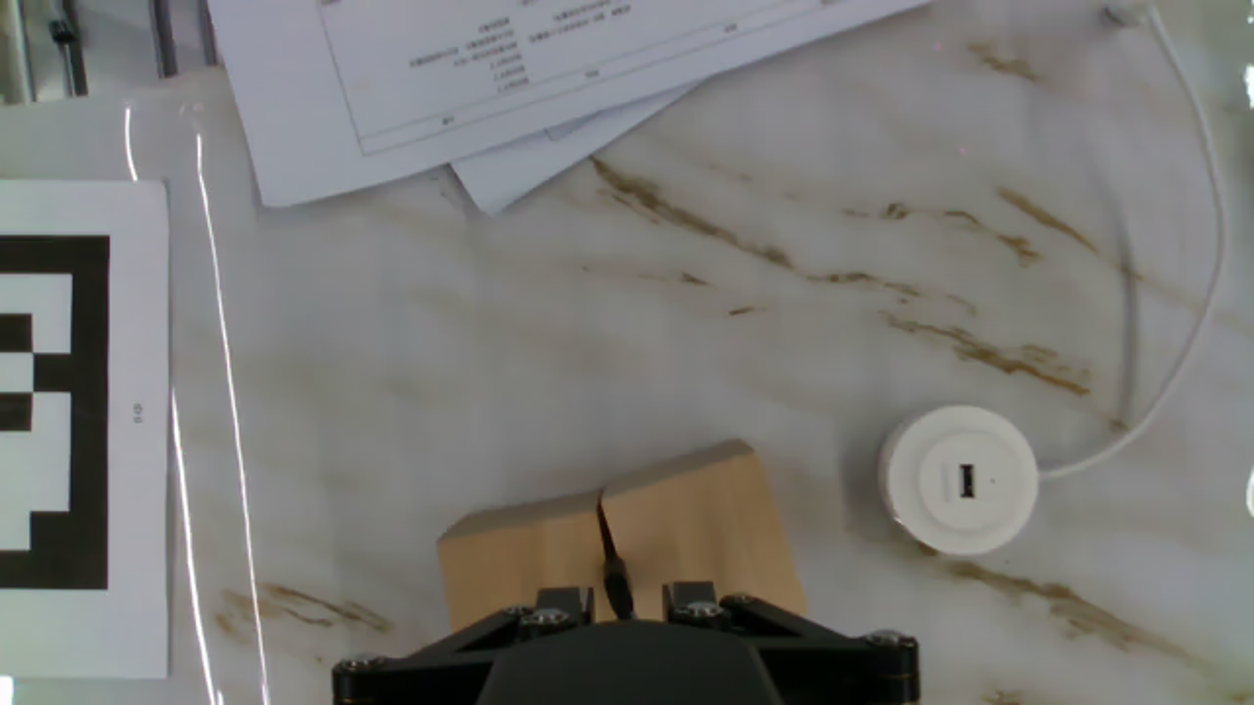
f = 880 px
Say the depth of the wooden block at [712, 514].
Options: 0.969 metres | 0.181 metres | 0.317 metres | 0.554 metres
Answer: 0.317 metres
